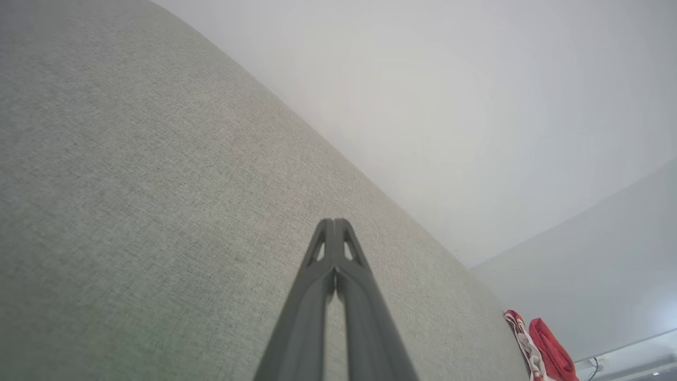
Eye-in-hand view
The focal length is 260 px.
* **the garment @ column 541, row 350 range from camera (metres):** 0.43
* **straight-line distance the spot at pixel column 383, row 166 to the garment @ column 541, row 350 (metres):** 0.48
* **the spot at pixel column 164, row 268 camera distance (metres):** 0.15
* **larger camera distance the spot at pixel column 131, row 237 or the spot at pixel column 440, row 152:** spot at pixel column 440, row 152
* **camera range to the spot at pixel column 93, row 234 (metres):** 0.14
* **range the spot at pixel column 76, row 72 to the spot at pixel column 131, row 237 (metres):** 0.15
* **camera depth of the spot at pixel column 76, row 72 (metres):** 0.19
